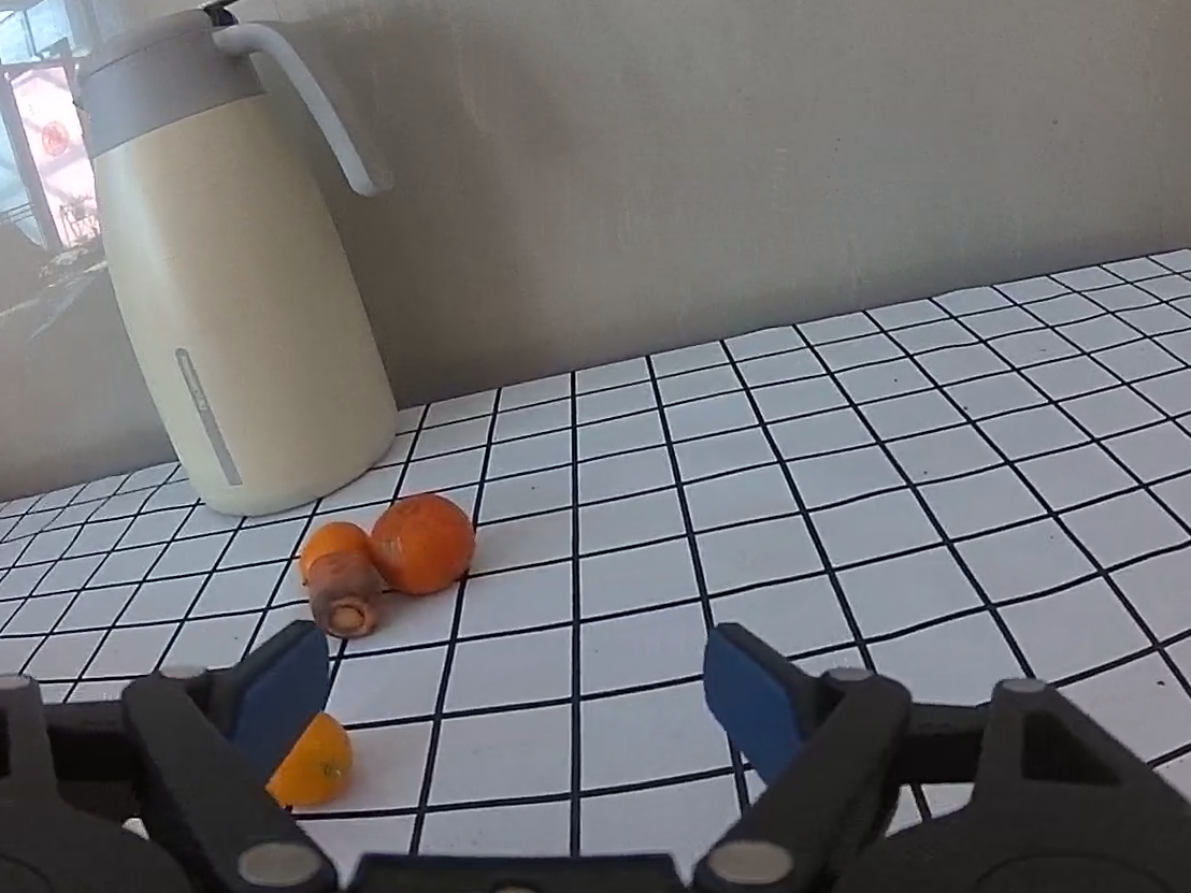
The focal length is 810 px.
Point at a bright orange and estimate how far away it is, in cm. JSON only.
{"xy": [420, 543], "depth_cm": 31.5}
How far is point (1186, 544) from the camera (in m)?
0.214
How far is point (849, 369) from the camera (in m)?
0.406
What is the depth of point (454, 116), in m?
0.463
